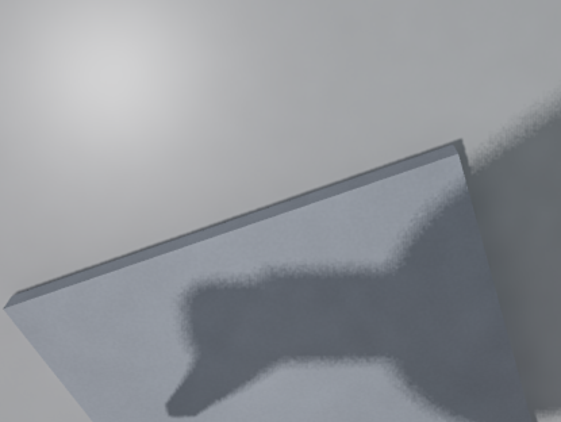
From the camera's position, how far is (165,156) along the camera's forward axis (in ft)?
0.406

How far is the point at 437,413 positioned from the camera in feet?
0.489

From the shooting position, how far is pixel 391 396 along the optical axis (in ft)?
0.482

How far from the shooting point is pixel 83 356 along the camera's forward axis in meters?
0.143

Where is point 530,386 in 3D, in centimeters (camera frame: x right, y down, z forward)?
(6.3, 4.4, 15.0)

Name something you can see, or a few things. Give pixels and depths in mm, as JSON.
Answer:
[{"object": "tile", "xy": [300, 363], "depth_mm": 142}]

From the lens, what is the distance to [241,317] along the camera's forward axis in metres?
0.136

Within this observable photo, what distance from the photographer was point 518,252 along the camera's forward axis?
132 millimetres

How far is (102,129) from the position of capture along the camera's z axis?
122mm

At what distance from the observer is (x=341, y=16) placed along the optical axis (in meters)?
0.110
